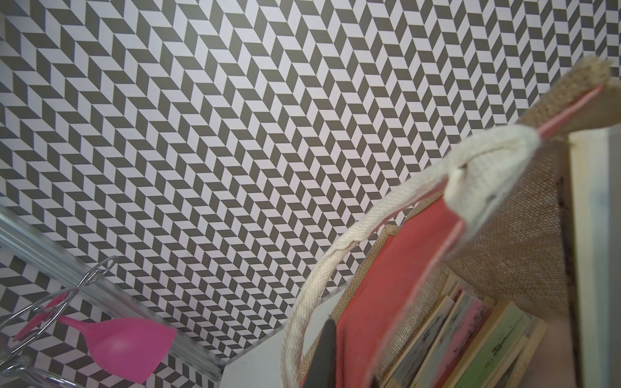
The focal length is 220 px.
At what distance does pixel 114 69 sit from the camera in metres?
0.317

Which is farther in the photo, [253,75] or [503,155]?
[253,75]

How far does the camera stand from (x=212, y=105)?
1.156ft

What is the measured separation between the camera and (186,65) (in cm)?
32.9

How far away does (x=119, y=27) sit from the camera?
11.89 inches

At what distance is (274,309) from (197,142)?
1.240 feet

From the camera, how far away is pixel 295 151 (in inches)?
15.71

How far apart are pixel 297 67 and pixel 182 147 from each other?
23.1 centimetres

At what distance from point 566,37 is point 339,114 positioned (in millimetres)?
438

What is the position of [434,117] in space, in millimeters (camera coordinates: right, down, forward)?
(210, -157, 416)

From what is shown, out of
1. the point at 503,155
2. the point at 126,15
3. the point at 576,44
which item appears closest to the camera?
the point at 503,155

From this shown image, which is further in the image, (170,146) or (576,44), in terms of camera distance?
(576,44)

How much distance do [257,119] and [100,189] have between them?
0.294 meters

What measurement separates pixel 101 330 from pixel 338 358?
44.1 cm

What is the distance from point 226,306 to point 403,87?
0.564m

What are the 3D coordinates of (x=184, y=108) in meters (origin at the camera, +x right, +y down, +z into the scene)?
(-0.227, -0.146, 0.347)

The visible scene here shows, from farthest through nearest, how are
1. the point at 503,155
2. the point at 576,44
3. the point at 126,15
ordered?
the point at 576,44 → the point at 126,15 → the point at 503,155

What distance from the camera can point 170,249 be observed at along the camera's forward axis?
1.407 feet

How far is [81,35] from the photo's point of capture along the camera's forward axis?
299 mm

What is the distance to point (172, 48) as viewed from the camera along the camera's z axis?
0.319 meters

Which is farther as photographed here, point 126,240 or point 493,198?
point 126,240

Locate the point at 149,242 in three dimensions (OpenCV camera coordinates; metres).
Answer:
(-0.340, 0.068, 0.417)

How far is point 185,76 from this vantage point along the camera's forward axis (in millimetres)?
333
